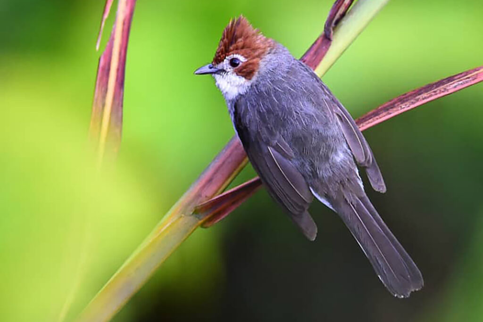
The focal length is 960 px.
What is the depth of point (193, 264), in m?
0.43
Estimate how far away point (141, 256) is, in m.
0.29
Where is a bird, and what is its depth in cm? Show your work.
Pixel: (306, 146)
Edges: (223, 30), (410, 291)
Span in pixels = sqrt((410 - 223)^2 + (291 - 30)^2) = 321 px
True span: about 13.3 cm
Depth = focal length * true span / span in pixels = 960 * 13.3 / 321 = 39.8 cm
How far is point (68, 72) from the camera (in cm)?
42.0
